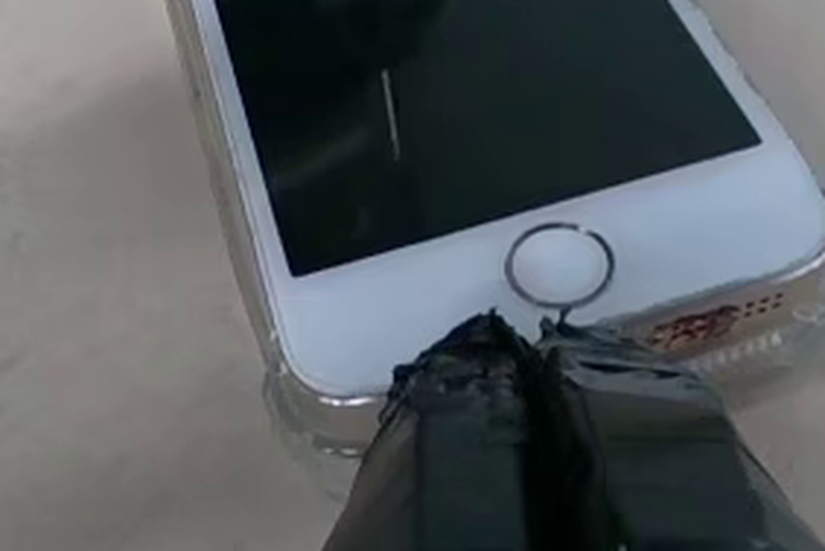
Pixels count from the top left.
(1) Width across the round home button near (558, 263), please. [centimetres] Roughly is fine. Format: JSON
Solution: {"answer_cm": 1}
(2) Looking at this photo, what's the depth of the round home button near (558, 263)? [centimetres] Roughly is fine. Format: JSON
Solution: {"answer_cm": 11}
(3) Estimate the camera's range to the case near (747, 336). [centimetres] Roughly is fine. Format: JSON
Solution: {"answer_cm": 11}
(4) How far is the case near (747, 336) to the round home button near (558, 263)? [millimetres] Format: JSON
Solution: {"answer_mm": 21}
